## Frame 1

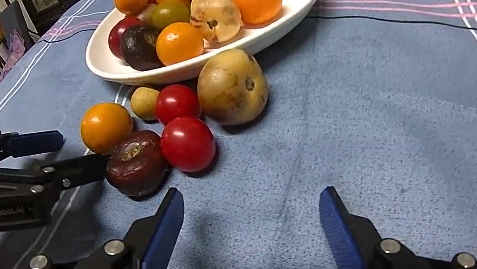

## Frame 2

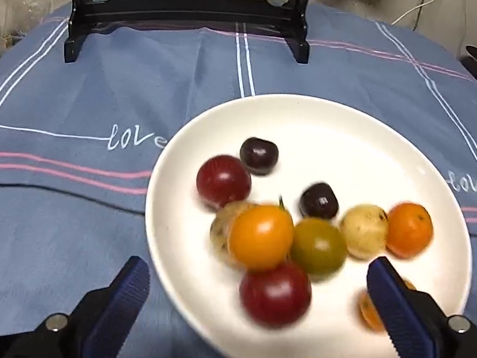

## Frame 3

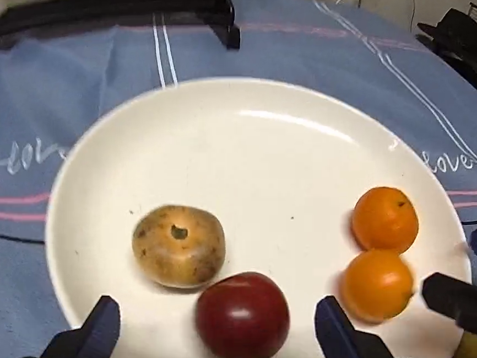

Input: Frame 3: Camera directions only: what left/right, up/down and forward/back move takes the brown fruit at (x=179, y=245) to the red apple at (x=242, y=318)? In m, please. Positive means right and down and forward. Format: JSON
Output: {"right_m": 0.027, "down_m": 0.026, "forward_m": -0.028}
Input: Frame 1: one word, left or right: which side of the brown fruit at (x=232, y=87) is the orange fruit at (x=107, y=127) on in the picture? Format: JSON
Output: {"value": "left"}
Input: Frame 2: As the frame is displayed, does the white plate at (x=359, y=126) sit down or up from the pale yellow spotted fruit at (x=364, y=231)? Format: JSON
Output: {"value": "up"}
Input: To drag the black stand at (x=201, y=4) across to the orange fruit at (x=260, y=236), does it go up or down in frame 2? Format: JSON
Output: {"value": "down"}
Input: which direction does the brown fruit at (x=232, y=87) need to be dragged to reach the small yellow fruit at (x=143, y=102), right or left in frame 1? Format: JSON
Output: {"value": "left"}
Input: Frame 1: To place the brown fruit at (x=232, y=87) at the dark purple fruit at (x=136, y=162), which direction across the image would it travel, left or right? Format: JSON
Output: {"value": "left"}
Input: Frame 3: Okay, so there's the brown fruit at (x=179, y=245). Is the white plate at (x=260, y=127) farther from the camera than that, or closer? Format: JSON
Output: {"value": "farther"}
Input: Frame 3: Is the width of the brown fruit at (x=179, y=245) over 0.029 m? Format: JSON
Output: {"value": true}
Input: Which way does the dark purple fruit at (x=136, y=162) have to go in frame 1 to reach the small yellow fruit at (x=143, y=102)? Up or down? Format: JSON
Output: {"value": "up"}
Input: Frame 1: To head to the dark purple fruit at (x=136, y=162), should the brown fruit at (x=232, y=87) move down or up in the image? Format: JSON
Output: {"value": "down"}
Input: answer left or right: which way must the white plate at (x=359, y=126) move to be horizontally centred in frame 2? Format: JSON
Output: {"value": "left"}
